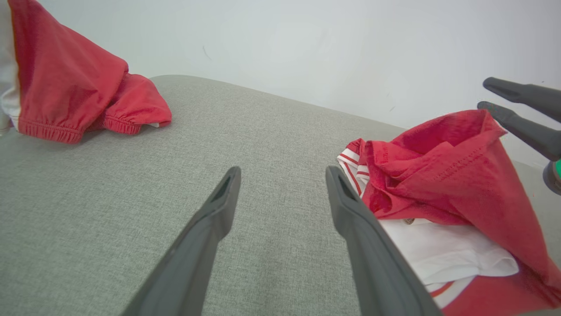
### Guess how far the garment at (442, 175) is from the lens. Give it in inches. No need to be exact. Don't use digits.
Seven inches

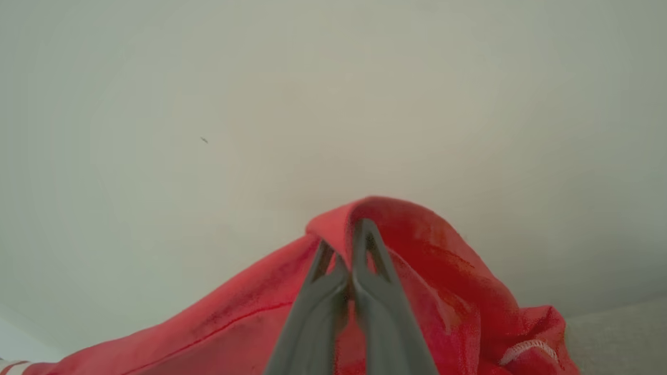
### Guess how far the spot at pixel (612, 157) is from the lens. Give it in inches. No need to be exact. Don't use digits.
Nine inches

